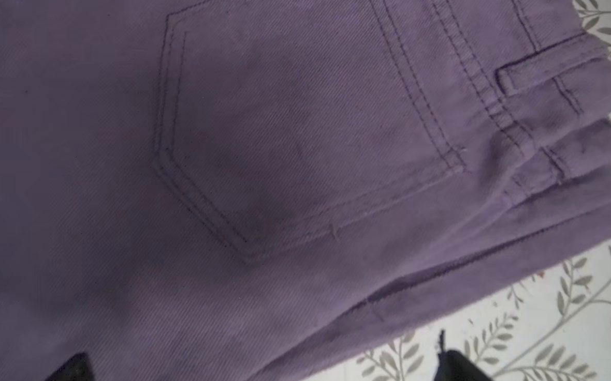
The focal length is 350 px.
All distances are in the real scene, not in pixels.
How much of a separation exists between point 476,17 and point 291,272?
0.149 metres

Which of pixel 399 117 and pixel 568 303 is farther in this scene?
pixel 568 303

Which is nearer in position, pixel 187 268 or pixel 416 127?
pixel 187 268

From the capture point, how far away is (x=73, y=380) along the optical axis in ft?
0.263

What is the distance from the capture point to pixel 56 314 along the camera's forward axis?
0.132 m

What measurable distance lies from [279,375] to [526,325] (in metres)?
0.129

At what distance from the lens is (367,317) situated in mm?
167

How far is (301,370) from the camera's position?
0.155 metres

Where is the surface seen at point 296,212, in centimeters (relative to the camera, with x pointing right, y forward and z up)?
(-0.5, 16.1, -0.9)

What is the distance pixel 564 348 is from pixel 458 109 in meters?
0.125

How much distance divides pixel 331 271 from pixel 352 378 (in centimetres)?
5.5

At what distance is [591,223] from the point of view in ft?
0.602

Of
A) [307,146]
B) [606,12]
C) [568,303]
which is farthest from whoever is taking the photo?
[606,12]

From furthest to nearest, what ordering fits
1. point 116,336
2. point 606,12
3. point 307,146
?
point 606,12 > point 307,146 > point 116,336

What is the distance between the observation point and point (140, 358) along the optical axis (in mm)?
133

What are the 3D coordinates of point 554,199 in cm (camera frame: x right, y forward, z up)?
(11.8, 18.3, -0.3)

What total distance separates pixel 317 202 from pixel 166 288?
75mm

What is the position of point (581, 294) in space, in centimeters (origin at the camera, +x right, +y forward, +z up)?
(14.1, 20.1, -5.0)

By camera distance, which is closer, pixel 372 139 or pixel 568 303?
pixel 372 139

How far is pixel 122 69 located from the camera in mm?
156

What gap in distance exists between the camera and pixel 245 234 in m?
0.157

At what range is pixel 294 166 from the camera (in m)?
0.163

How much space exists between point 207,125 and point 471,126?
127mm
